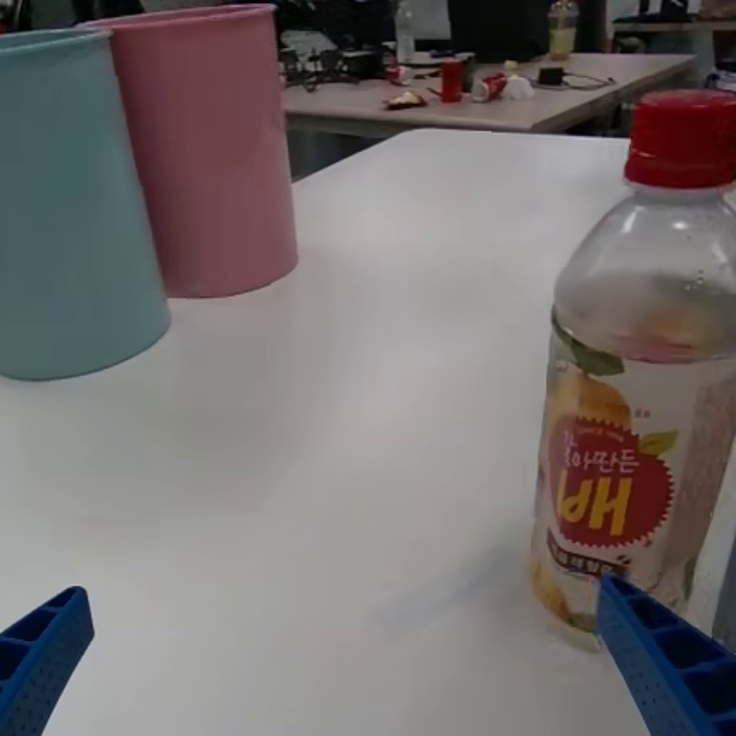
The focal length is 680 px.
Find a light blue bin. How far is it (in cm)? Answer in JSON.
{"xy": [43, 224], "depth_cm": 45.4}
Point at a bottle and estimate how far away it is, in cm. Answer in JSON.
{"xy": [655, 340], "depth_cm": 20.7}
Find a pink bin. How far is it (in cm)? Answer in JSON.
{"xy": [205, 118], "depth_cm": 53.4}
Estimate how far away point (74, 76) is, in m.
0.43
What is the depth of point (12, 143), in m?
0.42
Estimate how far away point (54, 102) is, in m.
0.42
